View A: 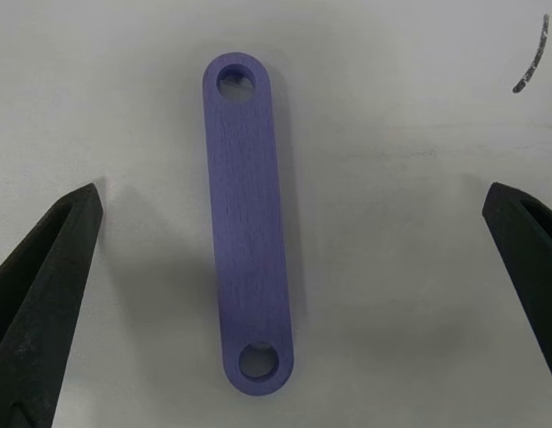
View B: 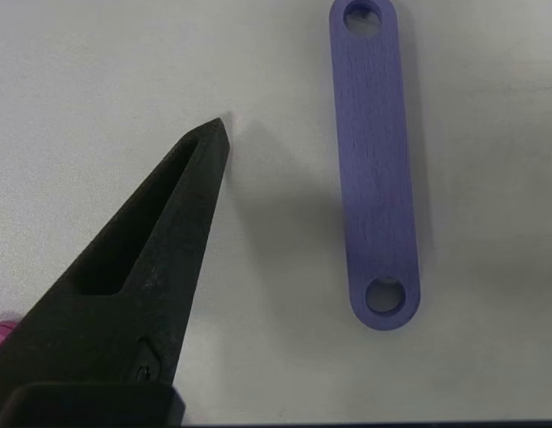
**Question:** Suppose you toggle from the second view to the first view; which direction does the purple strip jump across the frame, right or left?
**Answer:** Left

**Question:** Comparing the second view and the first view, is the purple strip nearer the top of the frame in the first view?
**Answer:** No

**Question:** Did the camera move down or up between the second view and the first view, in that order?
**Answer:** Up

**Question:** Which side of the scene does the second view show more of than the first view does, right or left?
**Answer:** Left

